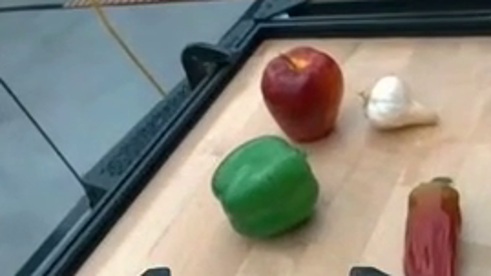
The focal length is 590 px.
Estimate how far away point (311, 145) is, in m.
0.594
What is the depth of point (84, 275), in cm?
56.8
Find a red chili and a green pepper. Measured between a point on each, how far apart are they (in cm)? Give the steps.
Red chili: pixel (433, 198), depth ≈ 44.6 cm
Green pepper: pixel (263, 185), depth ≈ 48.0 cm
Gap in the image plane ≈ 12.5 cm
Depth gap = 48.0 - 44.6 = 3.4 cm
Total distance = √(gap in the image plane² + depth gap²) = √(12.5² + 3.4²) = 13.0 cm
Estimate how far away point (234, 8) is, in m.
2.924
